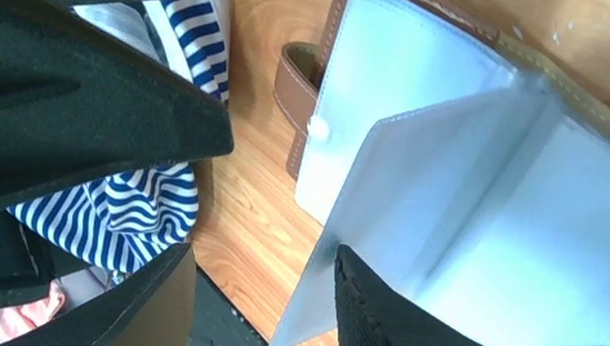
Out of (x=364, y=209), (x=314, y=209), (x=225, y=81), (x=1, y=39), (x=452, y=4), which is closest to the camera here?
(x=1, y=39)

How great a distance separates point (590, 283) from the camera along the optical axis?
146 mm

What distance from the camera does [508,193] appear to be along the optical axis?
15.7cm

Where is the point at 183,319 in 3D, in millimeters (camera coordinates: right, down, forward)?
(-28, 33, 125)

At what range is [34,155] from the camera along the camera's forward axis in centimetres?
11.9

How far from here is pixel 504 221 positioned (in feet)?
0.522

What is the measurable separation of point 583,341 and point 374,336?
0.095 meters

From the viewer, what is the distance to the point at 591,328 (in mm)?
149

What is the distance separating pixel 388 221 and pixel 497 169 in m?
0.035

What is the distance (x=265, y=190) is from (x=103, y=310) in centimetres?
18.9

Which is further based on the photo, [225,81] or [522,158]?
[225,81]

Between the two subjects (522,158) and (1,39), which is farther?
(522,158)

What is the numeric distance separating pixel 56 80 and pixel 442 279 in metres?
0.131

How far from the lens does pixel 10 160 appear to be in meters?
0.119

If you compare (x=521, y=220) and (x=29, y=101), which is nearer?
(x=29, y=101)

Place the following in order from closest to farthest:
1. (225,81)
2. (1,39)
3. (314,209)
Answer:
(1,39)
(314,209)
(225,81)

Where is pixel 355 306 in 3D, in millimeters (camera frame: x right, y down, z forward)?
(9, 24, 100)

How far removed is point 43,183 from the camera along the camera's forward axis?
119 millimetres

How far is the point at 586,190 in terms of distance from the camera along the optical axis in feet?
0.459

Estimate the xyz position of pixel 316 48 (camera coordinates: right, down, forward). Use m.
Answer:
(0.004, -0.050, 0.223)

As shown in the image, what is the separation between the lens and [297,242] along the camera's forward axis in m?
0.269

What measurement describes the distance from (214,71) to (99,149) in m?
0.148

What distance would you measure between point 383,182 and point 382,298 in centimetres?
3.7
